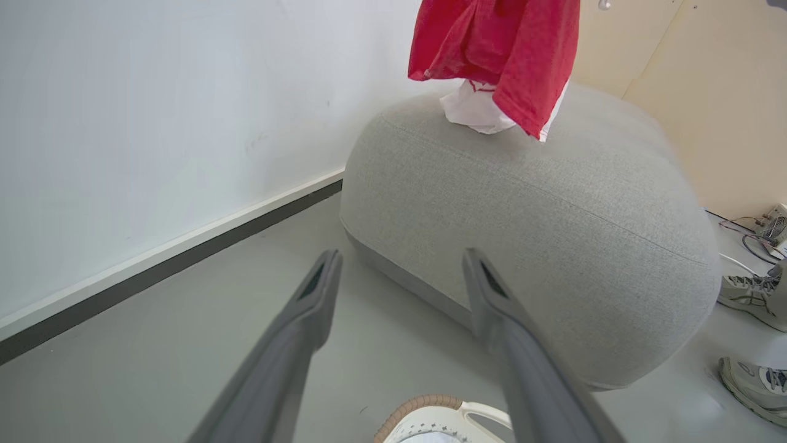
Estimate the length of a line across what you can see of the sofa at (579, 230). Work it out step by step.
Actual size ≈ 52.0 cm
Edge pixels: (365, 126), (716, 297)
Size in the image = sqrt((716 - 365)^2 + (297 - 126)^2) = 390 px
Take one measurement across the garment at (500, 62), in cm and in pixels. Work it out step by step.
Actual size ≈ 20.2 cm
Edge pixels: (410, 51), (570, 72)
Size in the image = sqrt((570 - 410)^2 + (72 - 51)^2) = 161 px
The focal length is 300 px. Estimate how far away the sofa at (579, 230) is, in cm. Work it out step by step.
Depth = focal length * actual size / size in the image = 300 * 52.0 / 390 = 40.0 cm
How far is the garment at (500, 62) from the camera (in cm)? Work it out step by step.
Depth = focal length * actual size / size in the image = 300 * 20.2 / 161 = 37.6 cm
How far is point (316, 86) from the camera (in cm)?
61.4
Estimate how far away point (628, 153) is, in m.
0.450
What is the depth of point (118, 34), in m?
0.328
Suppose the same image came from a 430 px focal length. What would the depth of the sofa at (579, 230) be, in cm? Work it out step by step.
Depth = focal length * actual size / size in the image = 430 * 52.0 / 390 = 57.3 cm
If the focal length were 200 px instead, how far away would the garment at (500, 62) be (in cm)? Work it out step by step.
Depth = focal length * actual size / size in the image = 200 * 20.2 / 161 = 25.1 cm
